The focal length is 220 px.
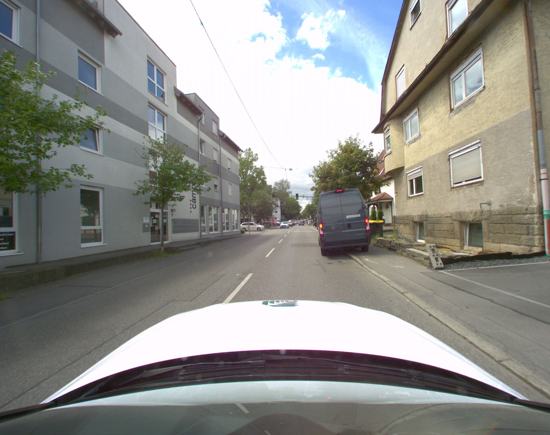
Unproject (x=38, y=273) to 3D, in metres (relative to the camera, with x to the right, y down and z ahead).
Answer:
(-6.78, 1.57, 6.26)

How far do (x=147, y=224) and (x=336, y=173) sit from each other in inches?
566

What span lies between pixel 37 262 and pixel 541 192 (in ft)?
53.0

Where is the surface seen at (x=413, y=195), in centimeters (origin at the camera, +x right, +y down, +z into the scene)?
(800, -126, 1250)

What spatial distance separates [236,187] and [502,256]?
24.7 m

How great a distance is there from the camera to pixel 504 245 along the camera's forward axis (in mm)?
7049

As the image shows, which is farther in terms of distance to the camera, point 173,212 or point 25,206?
point 173,212

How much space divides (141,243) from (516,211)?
635 inches

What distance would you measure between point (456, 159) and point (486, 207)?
2.49m

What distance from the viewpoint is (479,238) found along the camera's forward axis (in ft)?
27.5

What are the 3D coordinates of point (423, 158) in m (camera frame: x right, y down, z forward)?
(7.73, -3.03, 11.20)

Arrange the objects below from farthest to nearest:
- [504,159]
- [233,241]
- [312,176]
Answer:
[312,176] > [233,241] > [504,159]

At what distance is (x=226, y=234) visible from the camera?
2367cm

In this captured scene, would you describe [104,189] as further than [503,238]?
Yes

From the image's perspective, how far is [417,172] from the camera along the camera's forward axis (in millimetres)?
11973

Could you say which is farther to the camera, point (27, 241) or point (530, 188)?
point (27, 241)

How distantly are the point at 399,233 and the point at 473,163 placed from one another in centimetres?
670

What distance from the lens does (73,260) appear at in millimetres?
8525

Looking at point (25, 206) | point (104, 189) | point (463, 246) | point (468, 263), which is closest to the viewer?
point (468, 263)

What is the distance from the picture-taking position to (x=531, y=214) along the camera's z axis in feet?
20.3

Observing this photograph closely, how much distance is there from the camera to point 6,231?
7.13 m

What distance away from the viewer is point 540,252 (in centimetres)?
596

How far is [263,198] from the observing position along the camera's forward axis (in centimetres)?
4476
